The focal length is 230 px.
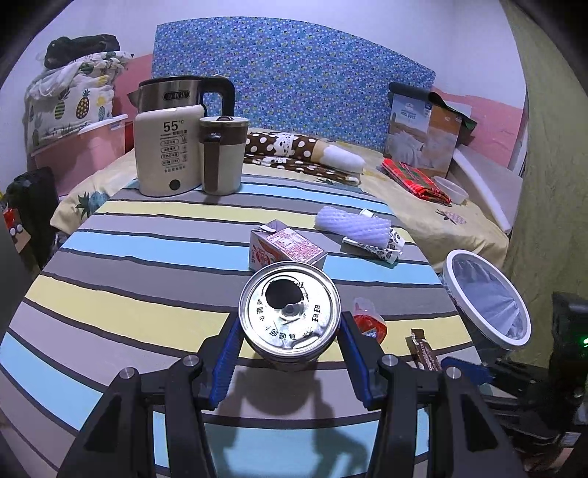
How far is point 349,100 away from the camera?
46.93 inches

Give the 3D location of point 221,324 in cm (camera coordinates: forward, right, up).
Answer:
(19.1, -6.2, -5.9)

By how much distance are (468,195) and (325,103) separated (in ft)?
3.491

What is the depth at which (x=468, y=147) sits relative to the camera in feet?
3.227

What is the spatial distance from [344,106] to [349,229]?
1.347m

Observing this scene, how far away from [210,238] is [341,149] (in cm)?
64.9

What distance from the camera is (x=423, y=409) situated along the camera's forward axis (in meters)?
0.144

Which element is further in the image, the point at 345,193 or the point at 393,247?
the point at 345,193

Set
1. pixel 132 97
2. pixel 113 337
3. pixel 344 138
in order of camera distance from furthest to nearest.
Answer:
1. pixel 344 138
2. pixel 132 97
3. pixel 113 337

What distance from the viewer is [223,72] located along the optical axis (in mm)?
991

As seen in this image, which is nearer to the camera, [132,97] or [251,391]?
[251,391]

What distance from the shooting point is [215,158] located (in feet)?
0.987

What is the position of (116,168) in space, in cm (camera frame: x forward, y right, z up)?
(58.6, -63.0, 32.2)

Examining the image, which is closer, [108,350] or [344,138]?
[108,350]

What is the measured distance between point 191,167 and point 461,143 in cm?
157.5

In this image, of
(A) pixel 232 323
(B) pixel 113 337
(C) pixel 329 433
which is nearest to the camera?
(A) pixel 232 323

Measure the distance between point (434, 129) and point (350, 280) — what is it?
125.0cm

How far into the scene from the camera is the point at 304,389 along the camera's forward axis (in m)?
0.157

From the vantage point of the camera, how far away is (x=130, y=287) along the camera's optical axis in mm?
195

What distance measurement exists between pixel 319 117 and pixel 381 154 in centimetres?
50.3

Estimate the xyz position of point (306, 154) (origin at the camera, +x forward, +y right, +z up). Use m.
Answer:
(0.749, 0.052, 0.367)

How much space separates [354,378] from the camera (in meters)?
0.082

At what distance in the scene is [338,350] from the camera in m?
0.188
